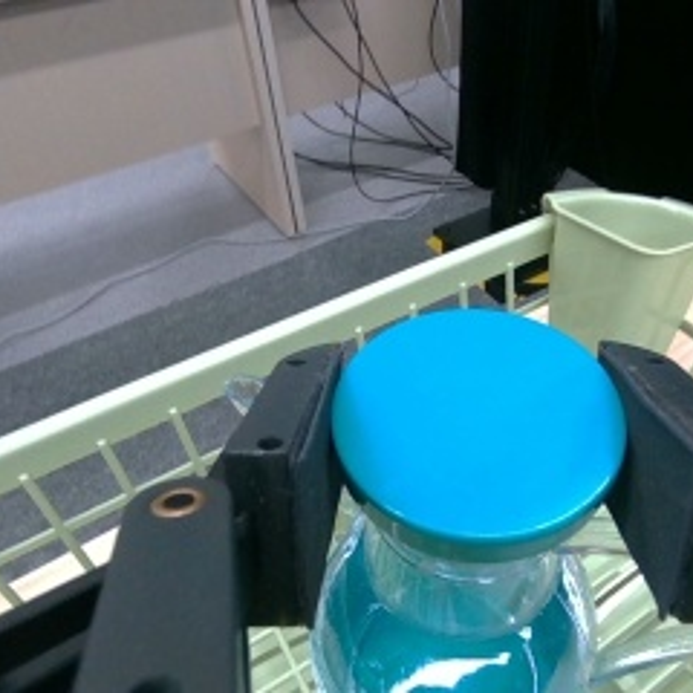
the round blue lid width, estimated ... 38 mm
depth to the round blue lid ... 81 mm
